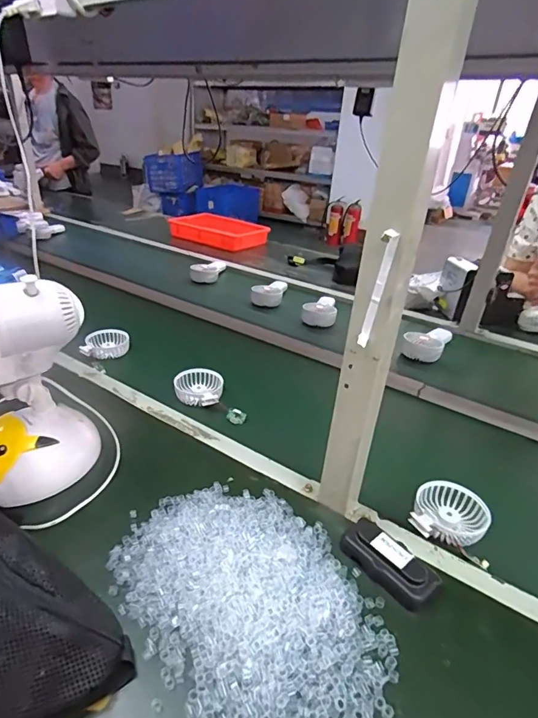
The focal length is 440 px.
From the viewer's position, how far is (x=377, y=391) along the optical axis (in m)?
0.480

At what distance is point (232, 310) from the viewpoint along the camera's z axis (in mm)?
1262

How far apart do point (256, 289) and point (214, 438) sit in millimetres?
621

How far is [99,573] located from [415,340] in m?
0.808

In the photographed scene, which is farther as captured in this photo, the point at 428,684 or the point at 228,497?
the point at 228,497

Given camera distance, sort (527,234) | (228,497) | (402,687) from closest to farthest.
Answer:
(402,687) → (228,497) → (527,234)

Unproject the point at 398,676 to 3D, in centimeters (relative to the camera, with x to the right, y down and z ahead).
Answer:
(11.8, 29.0, 39.9)

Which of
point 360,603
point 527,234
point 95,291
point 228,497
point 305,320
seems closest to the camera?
point 360,603

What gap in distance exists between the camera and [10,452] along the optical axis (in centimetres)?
53.0

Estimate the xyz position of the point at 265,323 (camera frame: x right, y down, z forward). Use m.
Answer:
(-0.011, -0.096, 1.194)

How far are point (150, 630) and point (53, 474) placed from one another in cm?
24.7

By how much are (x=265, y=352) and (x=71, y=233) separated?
106.4cm

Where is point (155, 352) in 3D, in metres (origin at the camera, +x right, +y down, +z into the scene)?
(-0.304, -0.016, 1.155)

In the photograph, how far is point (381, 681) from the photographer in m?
0.393

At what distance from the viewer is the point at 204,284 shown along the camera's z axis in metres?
1.363

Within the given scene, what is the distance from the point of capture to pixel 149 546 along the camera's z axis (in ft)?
1.605

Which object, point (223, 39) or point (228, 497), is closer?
point (228, 497)

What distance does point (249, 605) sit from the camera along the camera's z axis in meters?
0.421

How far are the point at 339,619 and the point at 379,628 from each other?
42mm

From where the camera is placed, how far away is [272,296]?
121.0cm

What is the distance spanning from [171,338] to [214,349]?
0.404 ft

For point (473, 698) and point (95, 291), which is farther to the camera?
point (95, 291)

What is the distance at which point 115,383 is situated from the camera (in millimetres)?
798
